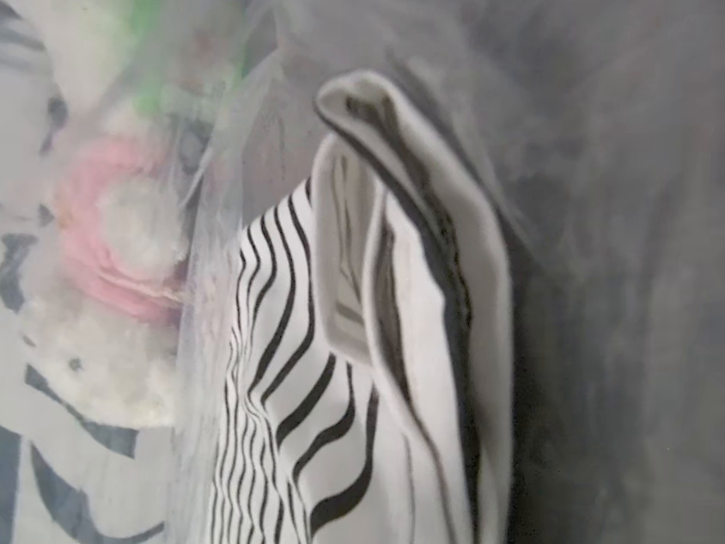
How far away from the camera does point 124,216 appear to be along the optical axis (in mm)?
353

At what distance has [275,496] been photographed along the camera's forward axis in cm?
17.1

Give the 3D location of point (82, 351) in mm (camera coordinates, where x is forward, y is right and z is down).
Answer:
(392, -187, 52)

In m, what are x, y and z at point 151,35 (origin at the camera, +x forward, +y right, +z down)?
(0.338, -0.112, -0.114)

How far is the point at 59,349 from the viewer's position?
0.39 m

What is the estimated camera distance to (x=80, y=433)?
1.705 feet

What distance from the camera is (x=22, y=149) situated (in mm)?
530

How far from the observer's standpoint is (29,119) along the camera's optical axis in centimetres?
53.5

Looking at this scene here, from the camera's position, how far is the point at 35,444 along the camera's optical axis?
50.5 centimetres

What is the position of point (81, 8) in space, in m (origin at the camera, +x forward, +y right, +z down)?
(0.341, -0.149, -0.128)

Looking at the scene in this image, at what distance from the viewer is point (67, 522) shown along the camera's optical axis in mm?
504

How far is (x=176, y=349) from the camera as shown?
38.9 cm
